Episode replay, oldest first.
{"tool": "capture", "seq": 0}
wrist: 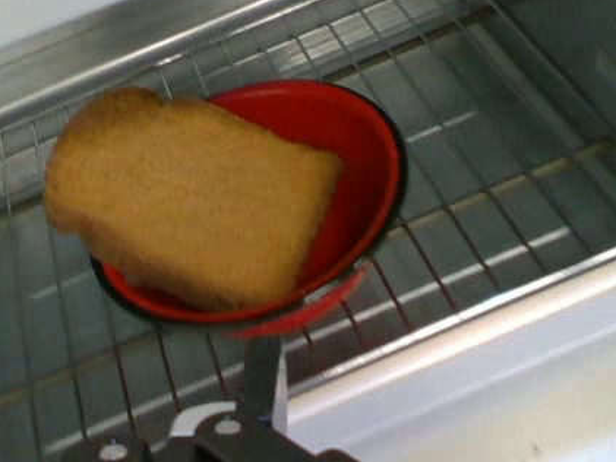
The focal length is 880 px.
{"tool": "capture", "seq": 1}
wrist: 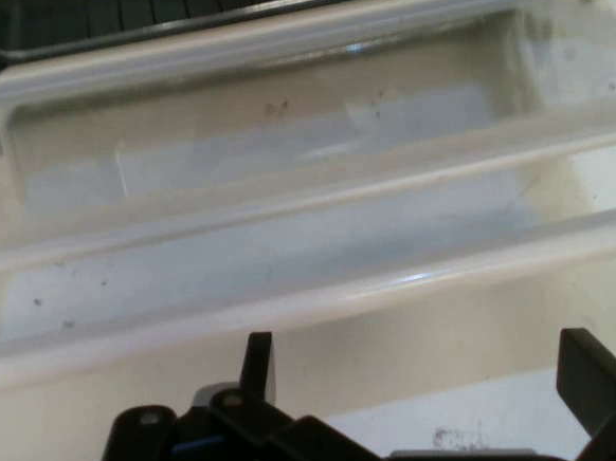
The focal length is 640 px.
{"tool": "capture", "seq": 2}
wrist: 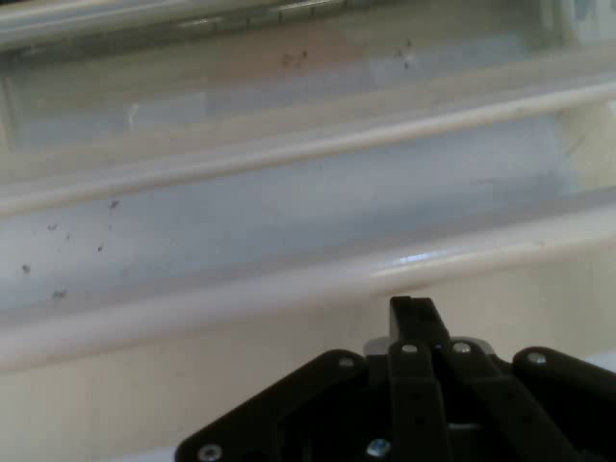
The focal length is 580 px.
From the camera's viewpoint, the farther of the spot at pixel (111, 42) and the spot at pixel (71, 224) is the spot at pixel (111, 42).
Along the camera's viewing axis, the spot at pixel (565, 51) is 380 millimetres out.
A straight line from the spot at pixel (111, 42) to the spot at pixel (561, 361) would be 359 millimetres long.
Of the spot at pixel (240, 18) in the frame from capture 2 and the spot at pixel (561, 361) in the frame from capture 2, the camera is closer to the spot at pixel (561, 361) in the frame from capture 2.
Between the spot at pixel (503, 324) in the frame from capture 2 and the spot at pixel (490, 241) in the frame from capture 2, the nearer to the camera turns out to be the spot at pixel (490, 241) in the frame from capture 2.
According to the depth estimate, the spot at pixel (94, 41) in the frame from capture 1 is 449 millimetres from the camera.
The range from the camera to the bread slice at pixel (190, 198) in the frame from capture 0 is 421 millimetres.
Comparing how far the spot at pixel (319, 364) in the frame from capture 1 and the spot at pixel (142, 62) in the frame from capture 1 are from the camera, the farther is the spot at pixel (142, 62) in the frame from capture 1.
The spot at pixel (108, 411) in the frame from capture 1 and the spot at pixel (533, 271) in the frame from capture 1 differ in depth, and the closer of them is the spot at pixel (533, 271) in the frame from capture 1.
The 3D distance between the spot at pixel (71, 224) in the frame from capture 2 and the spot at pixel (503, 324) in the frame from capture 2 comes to 242 millimetres.
